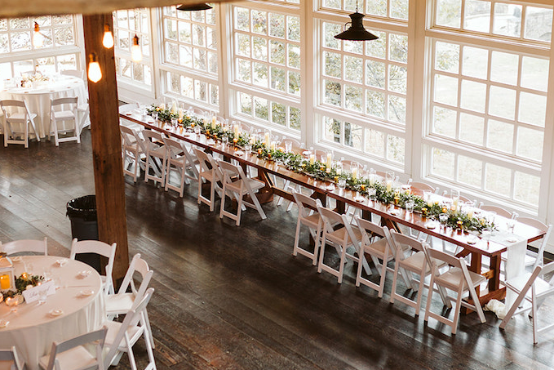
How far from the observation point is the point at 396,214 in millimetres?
7844

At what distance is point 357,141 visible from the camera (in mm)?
10597

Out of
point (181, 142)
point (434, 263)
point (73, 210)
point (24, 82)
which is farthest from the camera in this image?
point (24, 82)

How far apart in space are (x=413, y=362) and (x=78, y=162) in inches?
273

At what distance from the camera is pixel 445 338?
694 centimetres

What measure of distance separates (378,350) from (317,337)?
543mm

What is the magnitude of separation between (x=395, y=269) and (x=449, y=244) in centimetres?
142

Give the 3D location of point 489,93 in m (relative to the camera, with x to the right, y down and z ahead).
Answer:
(2.36, -1.01, 8.81)

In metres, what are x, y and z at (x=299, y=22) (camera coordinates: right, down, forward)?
(0.31, -2.20, 10.85)

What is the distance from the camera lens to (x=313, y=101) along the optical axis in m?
10.9

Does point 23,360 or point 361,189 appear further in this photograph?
point 361,189

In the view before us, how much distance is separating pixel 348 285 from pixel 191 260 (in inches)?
68.0

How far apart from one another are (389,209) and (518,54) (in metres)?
2.20

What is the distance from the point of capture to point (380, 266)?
7813mm

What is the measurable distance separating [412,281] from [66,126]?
740 centimetres

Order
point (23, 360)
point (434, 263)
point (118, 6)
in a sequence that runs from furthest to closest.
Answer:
point (434, 263) > point (23, 360) > point (118, 6)

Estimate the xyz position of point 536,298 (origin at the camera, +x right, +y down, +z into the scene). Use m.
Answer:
(2.23, 0.97, 6.83)

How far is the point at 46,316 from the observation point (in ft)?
19.2

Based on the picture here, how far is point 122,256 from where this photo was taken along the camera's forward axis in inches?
313

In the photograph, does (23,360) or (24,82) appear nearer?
(23,360)

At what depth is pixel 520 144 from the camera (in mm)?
8701

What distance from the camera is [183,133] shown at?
10625mm

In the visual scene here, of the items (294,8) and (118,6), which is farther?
(294,8)
